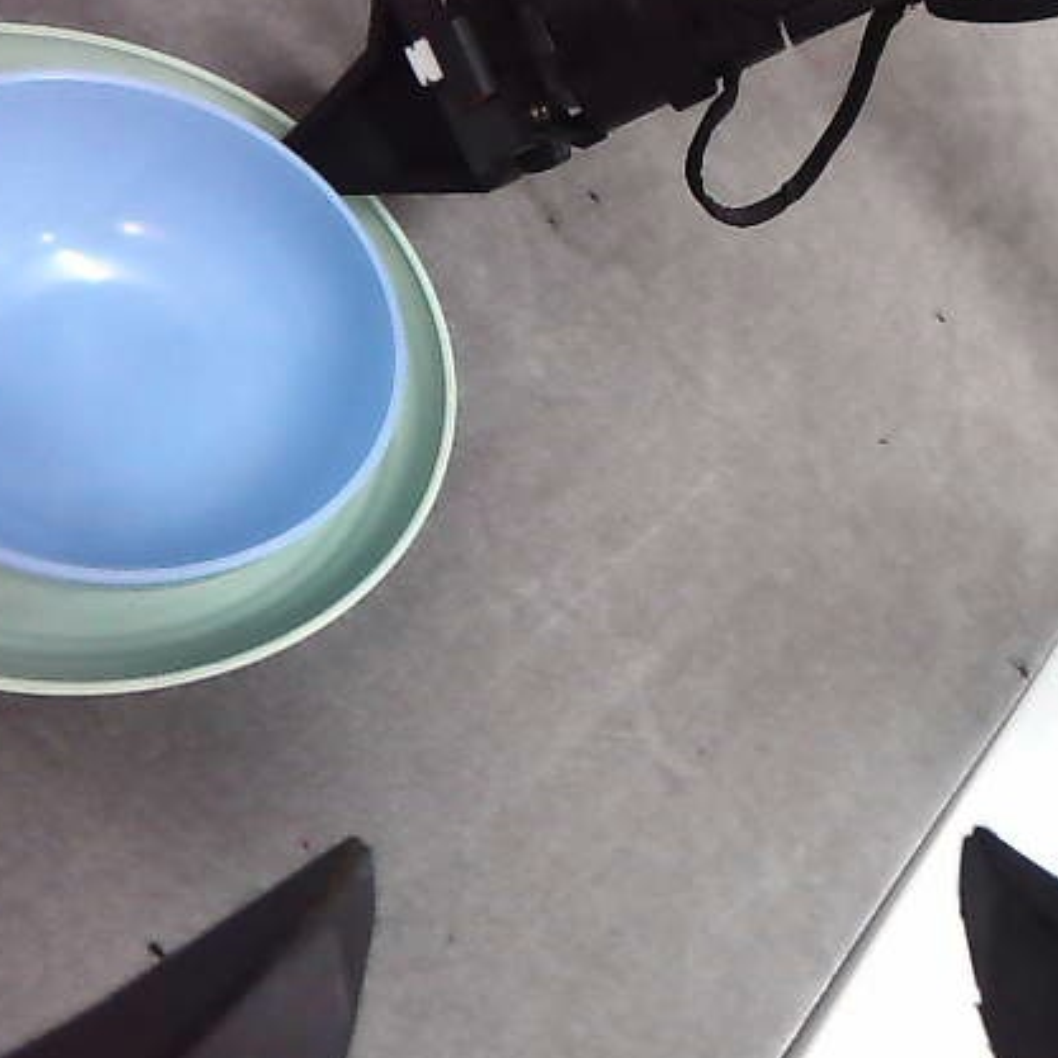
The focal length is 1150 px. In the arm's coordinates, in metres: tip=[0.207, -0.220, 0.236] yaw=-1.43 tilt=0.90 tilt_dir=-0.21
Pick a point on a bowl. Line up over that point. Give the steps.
Bowl: at (107, 323)
Where the gripper would land: (348, 1056)
Error right in the picture ≈ -0.093 m
Error up in the picture ≈ 0.184 m
Picture right, in the arm's axes = (cos(yaw), sin(yaw)) = (cos(-1.43), sin(-1.43)) = (0.140, -0.990)
Picture up, in the arm's axes = (-sin(yaw), cos(yaw)) = (0.990, 0.140)
Move = error right · picture right + error up · picture up = -0.093 · (0.140, -0.990) + 0.184 · (0.990, 0.140) = (0.169, 0.118) m
Target = tip + move = (0.207, -0.220) + (0.169, 0.118) = (0.376, -0.102) m
Length of the move = √(0.169² + 0.118²) = 0.206 m
Lined up to begin with (within 0.02 m)? 0.206 ≥ 0.02, so no
